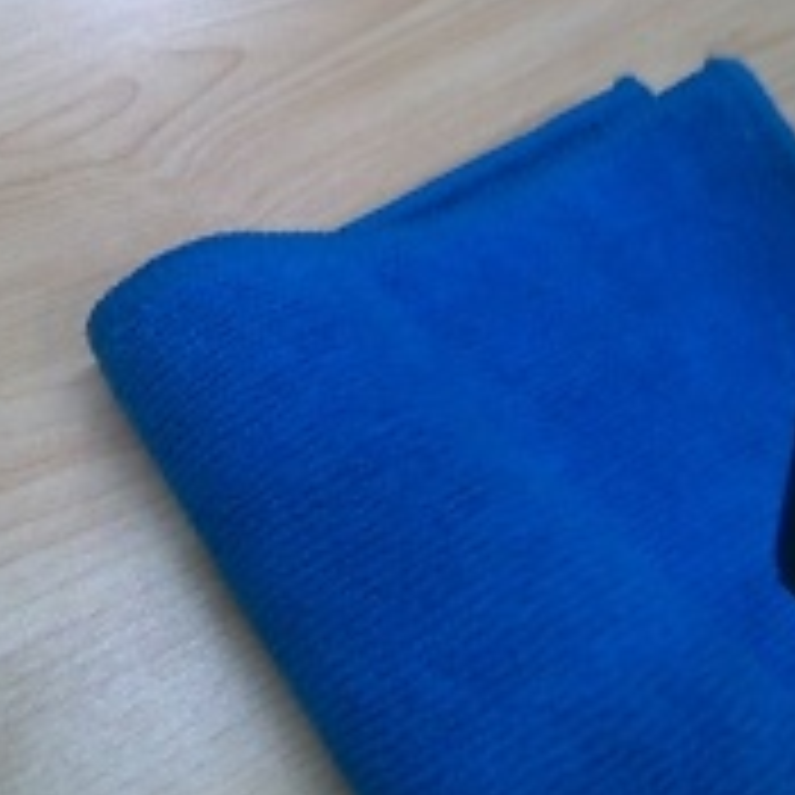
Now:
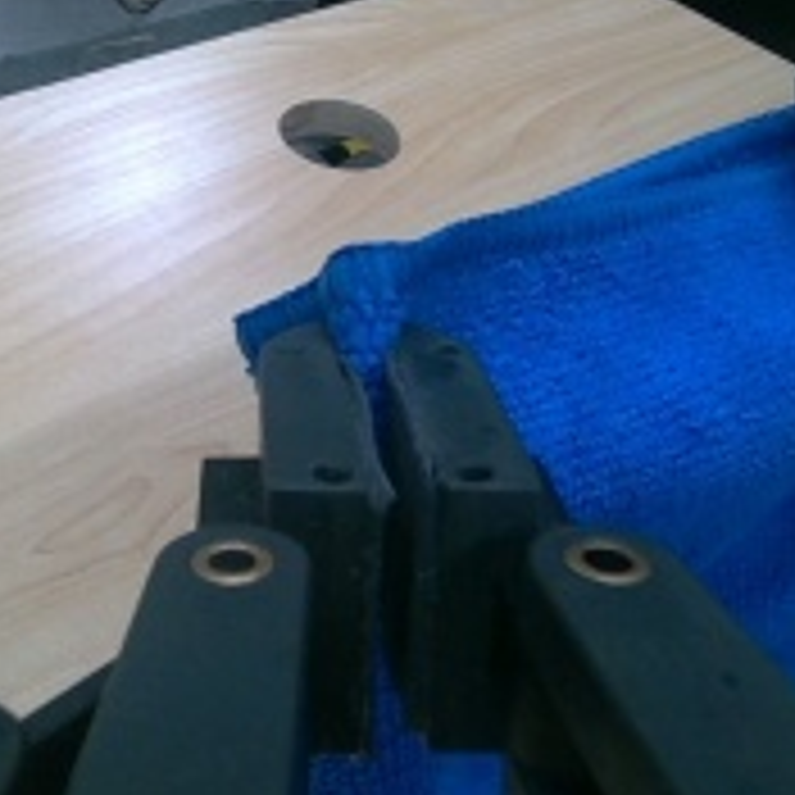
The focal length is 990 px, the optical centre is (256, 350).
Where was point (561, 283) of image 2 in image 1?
moved
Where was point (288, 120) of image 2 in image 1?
out of view
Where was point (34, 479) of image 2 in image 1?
out of view
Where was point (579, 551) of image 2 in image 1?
on the gripper
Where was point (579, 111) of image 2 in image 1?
out of view
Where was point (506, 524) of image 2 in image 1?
on the gripper
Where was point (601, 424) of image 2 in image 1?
moved
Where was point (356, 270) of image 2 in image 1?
moved
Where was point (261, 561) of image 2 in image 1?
on the gripper
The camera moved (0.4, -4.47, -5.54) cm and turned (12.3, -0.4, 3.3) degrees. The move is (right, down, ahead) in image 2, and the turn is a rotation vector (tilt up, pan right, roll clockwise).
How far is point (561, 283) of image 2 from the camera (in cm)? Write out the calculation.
Match in image 1: it moved, so can't triangulate
Depth by eye ≈ 13.0 cm
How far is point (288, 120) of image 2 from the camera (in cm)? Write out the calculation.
Match in image 1: out of view, so can't triangulate
Depth by eye ≈ 40.3 cm
